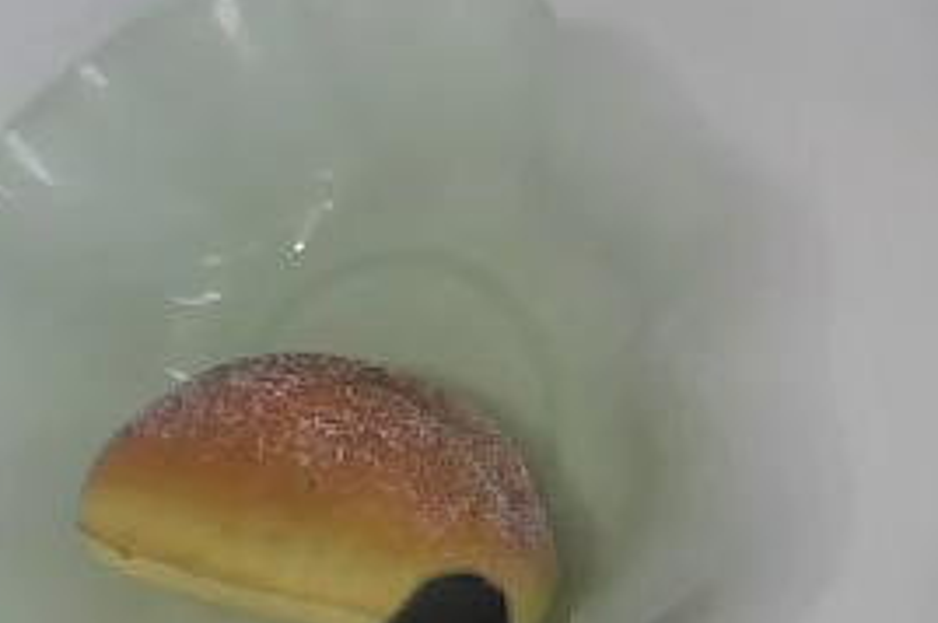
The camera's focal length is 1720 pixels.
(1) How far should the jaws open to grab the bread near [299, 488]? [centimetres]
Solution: That'd be about 5.8 cm.
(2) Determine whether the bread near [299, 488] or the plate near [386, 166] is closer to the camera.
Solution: The bread is in front.
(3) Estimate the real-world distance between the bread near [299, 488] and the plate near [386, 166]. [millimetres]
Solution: Best guess: 102 mm.
